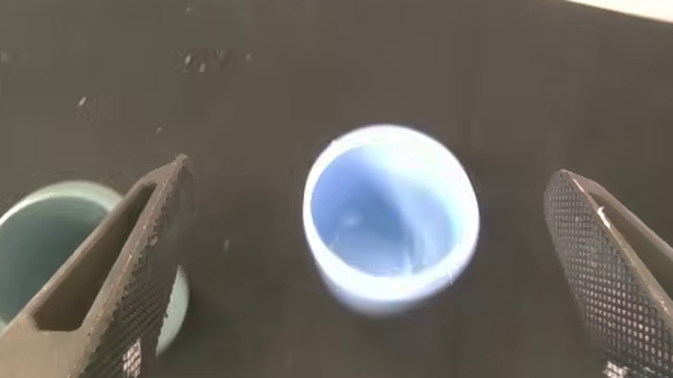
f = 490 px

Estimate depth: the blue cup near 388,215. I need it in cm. That's 30.1 cm.
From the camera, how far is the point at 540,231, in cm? I'd say 32.3 cm.
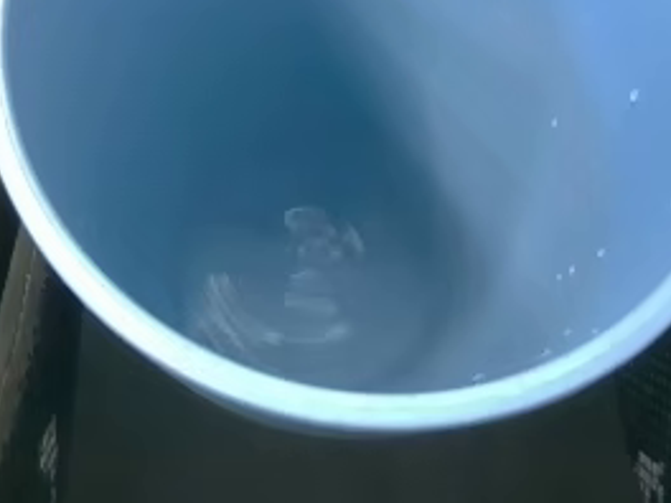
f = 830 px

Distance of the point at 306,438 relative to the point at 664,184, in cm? Somewhere around 29.3 cm.
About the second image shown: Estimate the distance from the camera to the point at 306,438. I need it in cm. Close to 37.2 cm.
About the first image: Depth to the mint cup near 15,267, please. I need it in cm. I'd estimate 22.9 cm.
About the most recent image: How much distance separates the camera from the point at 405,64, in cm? It's 14.0 cm away.
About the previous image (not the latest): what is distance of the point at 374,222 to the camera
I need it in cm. I'd say 31.2 cm.
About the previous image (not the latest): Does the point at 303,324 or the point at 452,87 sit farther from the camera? The point at 452,87, I'd say.
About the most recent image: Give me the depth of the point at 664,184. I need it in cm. Close to 9.8 cm.
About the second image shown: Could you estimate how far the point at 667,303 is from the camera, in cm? Looks like 7.9 cm.
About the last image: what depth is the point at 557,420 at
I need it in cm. 38.9 cm, roughly.
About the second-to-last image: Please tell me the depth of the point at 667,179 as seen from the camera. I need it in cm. 34.2 cm from the camera.
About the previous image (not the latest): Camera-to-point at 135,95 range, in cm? The depth is 36.4 cm.
